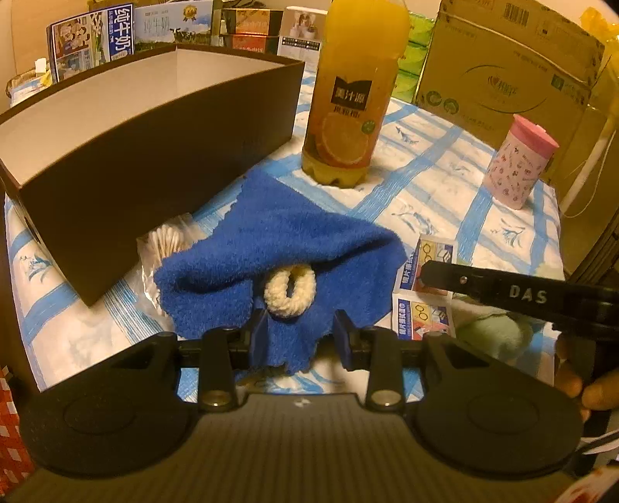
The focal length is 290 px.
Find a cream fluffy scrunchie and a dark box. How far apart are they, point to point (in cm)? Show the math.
Cream fluffy scrunchie: at (282, 306), depth ≈ 19.9 cm
Dark box: at (125, 145), depth ≈ 15.7 cm
Offset in the image plane ≈ 14.9 cm
Depth offset = 19.9 - 15.7 = 4.2 cm
Total distance = √(offset in the image plane² + depth offset²) = √(14.9² + 4.2²) = 15.5 cm
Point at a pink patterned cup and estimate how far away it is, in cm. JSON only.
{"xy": [527, 149], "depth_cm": 32.1}
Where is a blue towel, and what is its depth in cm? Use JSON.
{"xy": [211, 285], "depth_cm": 16.9}
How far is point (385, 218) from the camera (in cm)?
31.1
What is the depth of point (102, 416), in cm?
4.4
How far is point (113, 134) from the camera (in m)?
0.143
